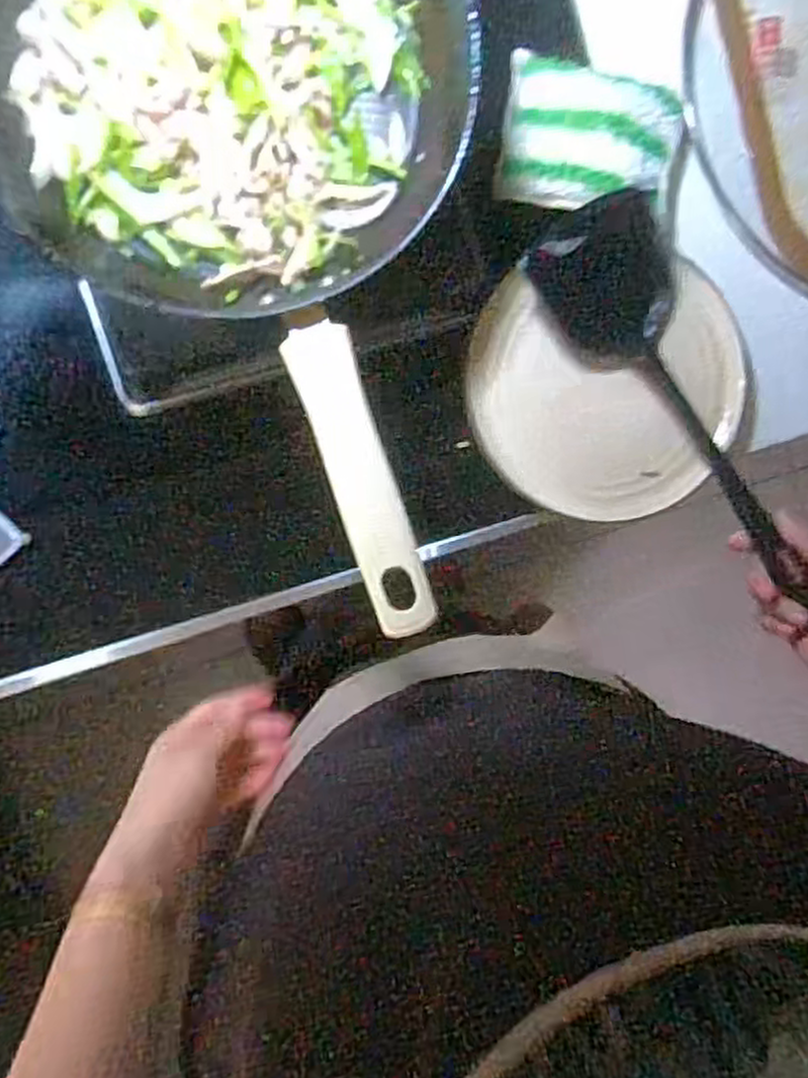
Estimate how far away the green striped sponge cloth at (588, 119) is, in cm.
50.7
